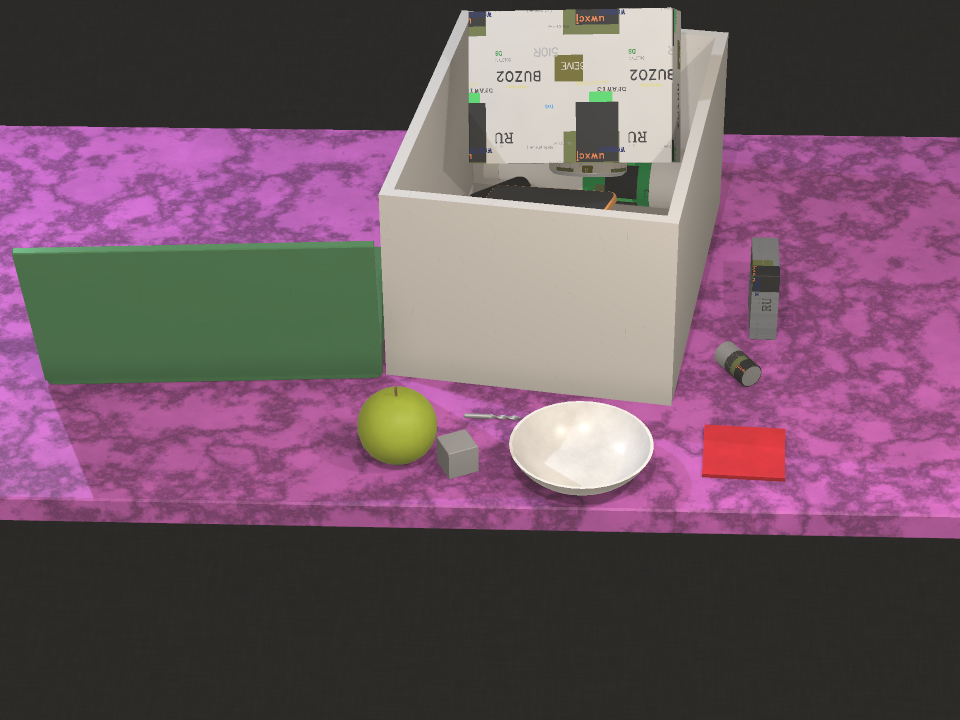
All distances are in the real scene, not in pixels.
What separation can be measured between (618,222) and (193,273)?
41.9cm

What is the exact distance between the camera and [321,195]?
287.5 cm

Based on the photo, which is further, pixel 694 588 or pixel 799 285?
pixel 694 588

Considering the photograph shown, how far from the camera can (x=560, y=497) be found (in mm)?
2412

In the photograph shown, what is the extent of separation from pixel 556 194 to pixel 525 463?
382 mm

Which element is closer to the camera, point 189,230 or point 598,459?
point 598,459

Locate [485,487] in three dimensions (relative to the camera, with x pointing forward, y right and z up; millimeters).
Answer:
(2426, 5, -125)

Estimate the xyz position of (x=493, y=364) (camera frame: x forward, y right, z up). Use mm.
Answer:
(2547, 14, -5)

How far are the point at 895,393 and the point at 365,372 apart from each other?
0.547 metres

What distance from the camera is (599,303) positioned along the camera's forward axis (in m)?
2.477

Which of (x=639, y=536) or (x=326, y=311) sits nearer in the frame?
(x=326, y=311)

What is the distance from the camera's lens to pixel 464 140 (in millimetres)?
2805

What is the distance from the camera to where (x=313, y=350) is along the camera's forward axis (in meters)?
2.535

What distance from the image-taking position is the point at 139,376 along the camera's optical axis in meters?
2.567

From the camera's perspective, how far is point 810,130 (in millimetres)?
4576

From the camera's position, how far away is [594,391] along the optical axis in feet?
8.337

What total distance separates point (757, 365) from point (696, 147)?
0.233 meters
